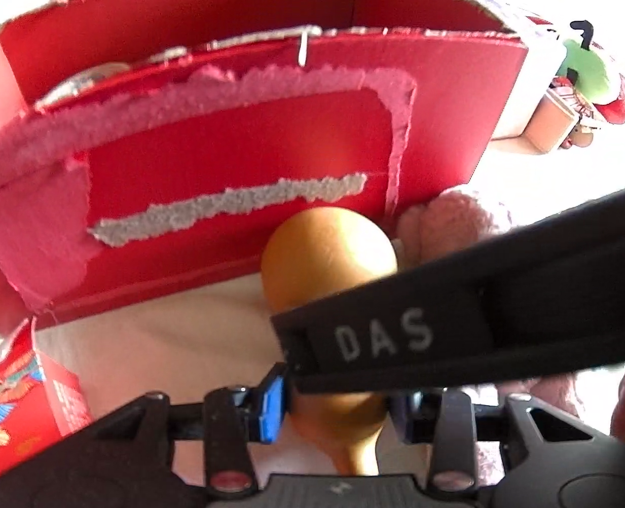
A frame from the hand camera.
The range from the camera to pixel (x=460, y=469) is 5.9 cm.
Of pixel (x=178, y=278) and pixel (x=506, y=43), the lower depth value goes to pixel (x=506, y=43).
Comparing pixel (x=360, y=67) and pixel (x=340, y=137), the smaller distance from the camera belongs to pixel (x=360, y=67).
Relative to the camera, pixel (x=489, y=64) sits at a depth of 14.6 cm.
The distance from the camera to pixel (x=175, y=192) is 15.9 cm.
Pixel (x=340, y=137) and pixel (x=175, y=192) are 7.7 cm apart.
